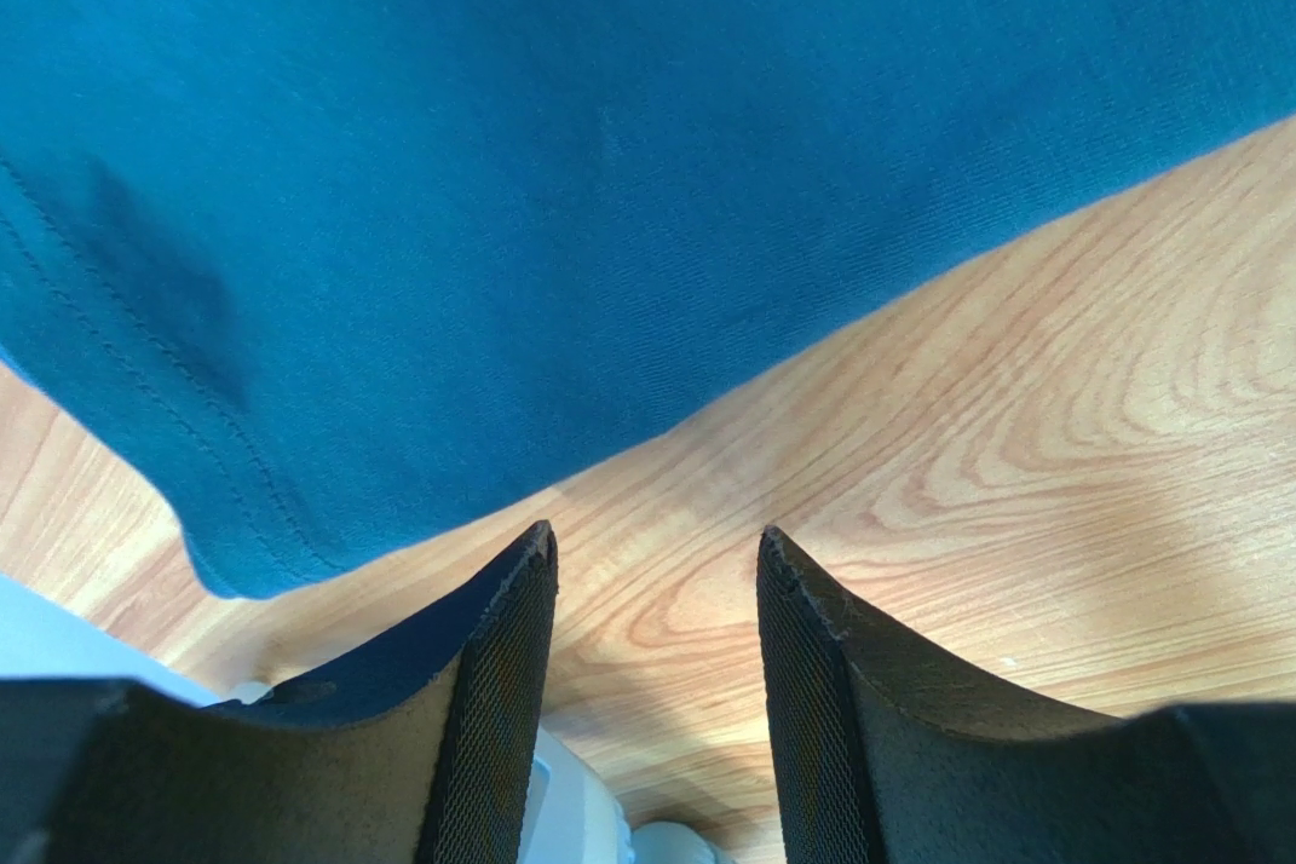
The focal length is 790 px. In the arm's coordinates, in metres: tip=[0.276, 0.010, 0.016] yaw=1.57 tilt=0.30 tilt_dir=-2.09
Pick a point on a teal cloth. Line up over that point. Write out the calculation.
Teal cloth: pixel (382, 246)
Spot straight below the gripper: (669, 507)
Offset right in the image ≈ -0.049 m
Offset up in the image ≈ 0.052 m
Image right, in the arm's axes = (cos(yaw), sin(yaw)) = (cos(1.57), sin(1.57)) = (0.001, 1.000)
Image up, in the arm's axes = (-sin(yaw), cos(yaw)) = (-1.000, 0.001)
Move = offset right · image right + offset up · image up = -0.049 · (0.001, 1.000) + 0.052 · (-1.000, 0.001) = (-0.052, -0.049) m
New position = tip + move = (0.276, 0.010) + (-0.052, -0.049) = (0.224, -0.039) m
Distance to move = √((-0.052)² + (-0.049)²) = 0.071 m
Lined up before the move (within 0.02 m)? 0.071 ≥ 0.02, so no
